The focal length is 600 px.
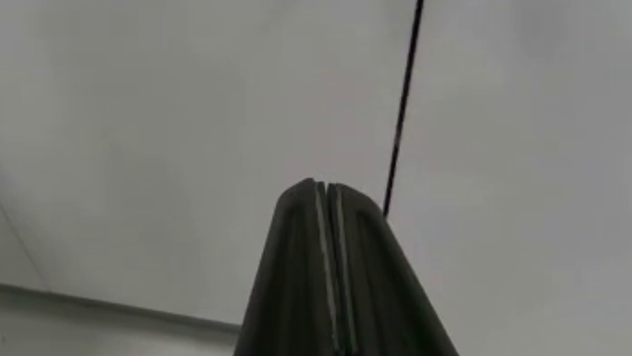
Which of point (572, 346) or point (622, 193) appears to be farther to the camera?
point (572, 346)

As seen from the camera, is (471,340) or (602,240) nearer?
(602,240)

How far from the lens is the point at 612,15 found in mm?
337

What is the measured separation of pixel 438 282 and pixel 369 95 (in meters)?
0.212

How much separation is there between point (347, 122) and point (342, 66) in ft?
0.157

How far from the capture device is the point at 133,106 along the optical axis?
0.452 metres

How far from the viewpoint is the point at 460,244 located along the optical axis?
0.496 metres

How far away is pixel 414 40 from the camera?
0.373 meters

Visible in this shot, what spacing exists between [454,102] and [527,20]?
0.069 meters

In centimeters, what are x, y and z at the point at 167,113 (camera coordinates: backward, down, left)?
(-45.4, -4.9, 11.4)

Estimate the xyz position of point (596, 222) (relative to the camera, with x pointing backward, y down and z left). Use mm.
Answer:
(-449, 34, -206)

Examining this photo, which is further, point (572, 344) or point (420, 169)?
point (572, 344)

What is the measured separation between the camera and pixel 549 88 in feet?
1.233

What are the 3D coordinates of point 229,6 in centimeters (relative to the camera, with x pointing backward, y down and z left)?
(-37.8, -10.8, 5.5)

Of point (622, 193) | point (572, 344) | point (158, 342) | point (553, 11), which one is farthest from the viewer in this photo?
point (158, 342)

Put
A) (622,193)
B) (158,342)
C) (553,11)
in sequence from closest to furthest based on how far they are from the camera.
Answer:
(553,11)
(622,193)
(158,342)

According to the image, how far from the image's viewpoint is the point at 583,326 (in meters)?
0.543

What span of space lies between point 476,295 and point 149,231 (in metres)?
0.314

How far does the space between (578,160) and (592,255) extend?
0.339 feet

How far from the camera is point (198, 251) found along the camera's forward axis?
1.914 ft

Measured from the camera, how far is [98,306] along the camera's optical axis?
2.439ft

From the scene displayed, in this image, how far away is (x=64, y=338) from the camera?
71.1 cm

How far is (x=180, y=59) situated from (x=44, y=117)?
0.145 metres
